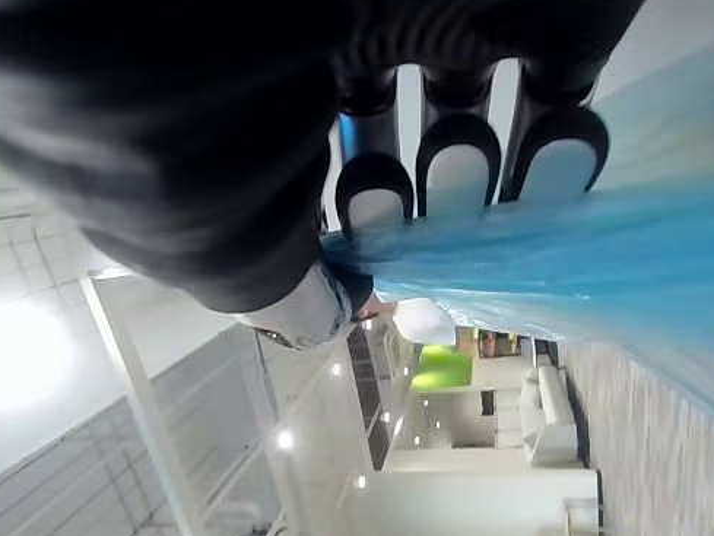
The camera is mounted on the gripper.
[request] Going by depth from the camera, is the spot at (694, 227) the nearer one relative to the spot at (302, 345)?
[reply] Yep.
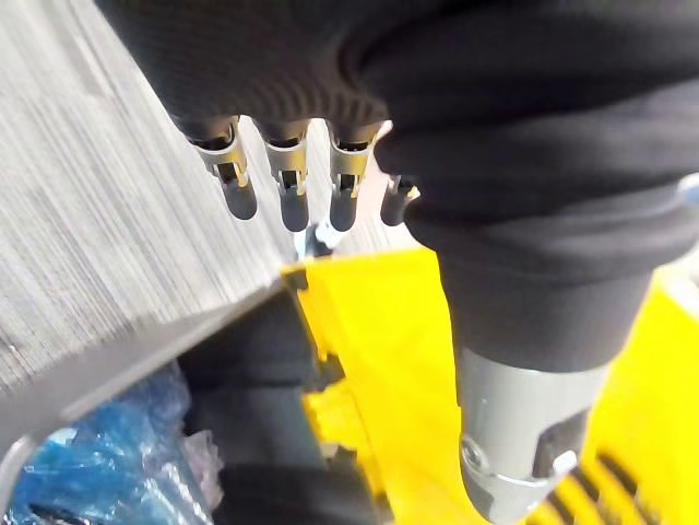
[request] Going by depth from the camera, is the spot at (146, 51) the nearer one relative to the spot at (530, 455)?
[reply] Yep.
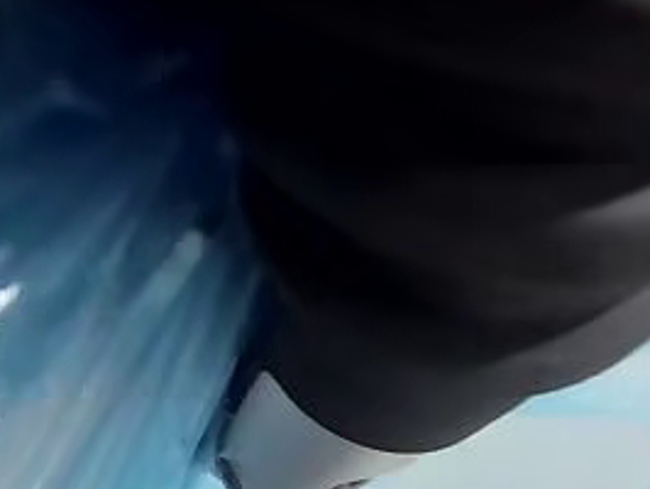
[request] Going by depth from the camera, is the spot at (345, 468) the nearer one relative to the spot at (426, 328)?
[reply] Nope.
